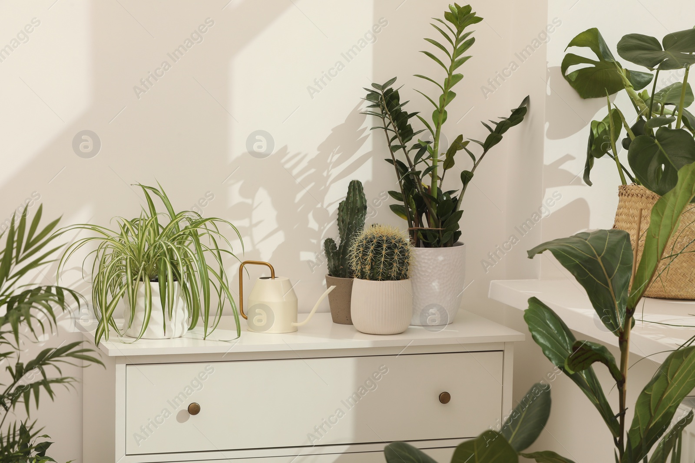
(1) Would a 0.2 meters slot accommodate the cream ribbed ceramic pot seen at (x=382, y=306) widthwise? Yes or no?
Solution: Yes
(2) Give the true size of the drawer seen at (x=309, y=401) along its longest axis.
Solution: 0.70 meters
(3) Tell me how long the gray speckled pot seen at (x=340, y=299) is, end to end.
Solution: 0.09 meters
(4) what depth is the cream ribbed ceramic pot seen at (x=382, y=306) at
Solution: 1.53 meters
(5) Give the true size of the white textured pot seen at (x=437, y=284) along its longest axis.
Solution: 0.16 meters
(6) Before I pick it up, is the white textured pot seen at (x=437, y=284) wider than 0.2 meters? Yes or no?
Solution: No
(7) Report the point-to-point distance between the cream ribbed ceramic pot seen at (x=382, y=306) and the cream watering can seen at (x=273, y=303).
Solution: 0.21 meters
